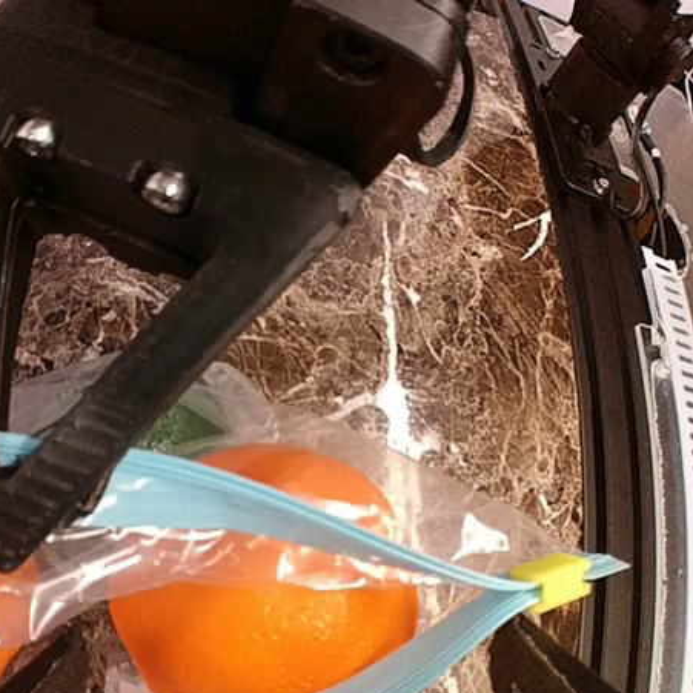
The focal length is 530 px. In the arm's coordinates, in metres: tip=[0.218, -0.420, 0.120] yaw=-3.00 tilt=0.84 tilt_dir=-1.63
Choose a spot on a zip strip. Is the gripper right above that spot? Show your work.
Zip strip: pixel (272, 515)
Spot straight below the gripper: (296, 647)
Gap right in the image ≈ -0.008 m
Gap up in the image ≈ 0.025 m
Image right, in the arm's axes = (cos(yaw), sin(yaw)) = (cos(-3.00), sin(-3.00)) = (-0.990, -0.141)
Image up, in the arm's axes = (-sin(yaw), cos(yaw)) = (0.141, -0.990)
Move = gap right × image right + gap up × image up = -0.008 × (-0.990, -0.141) + 0.025 × (0.141, -0.990) = (0.011, -0.024) m
Goal = tip + move = (0.218, -0.420) + (0.011, -0.024) = (0.229, -0.444) m
Distance to move = √(0.011² + (-0.024)²) = 0.026 m
Lined up (within 0.02 m)? 0.026 ≥ 0.02, so no
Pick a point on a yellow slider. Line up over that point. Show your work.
Yellow slider: pixel (555, 581)
Spot straight below the gripper: (296, 647)
Gap right in the image ≈ 0.046 m
Gap up in the image ≈ 0.010 m
Image right, in the arm's axes = (cos(yaw), sin(yaw)) = (cos(-3.00), sin(-3.00)) = (-0.990, -0.141)
Image up, in the arm's axes = (-sin(yaw), cos(yaw)) = (0.141, -0.990)
Move = gap right × image right + gap up × image up = 0.046 × (-0.990, -0.141) + 0.010 × (0.141, -0.990) = (-0.044, -0.016) m
Goal = tip + move = (0.218, -0.420) + (-0.044, -0.016) = (0.174, -0.436) m
Distance to move = √((-0.044)² + (-0.016)²) = 0.047 m
Lined up already (within 0.02 m)? 0.047 ≥ 0.02, so no
